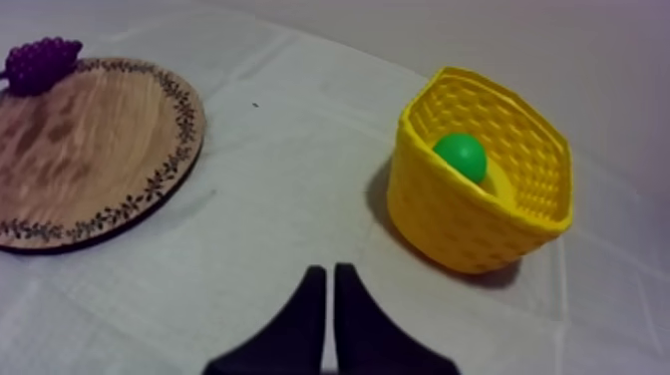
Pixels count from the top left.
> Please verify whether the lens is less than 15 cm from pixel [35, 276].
No
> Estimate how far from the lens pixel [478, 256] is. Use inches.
12.7 in
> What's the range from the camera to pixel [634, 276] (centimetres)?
43.0 cm
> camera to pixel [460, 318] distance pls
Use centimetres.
31.8 cm
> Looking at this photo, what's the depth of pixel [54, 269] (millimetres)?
239 mm
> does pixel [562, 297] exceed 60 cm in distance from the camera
No
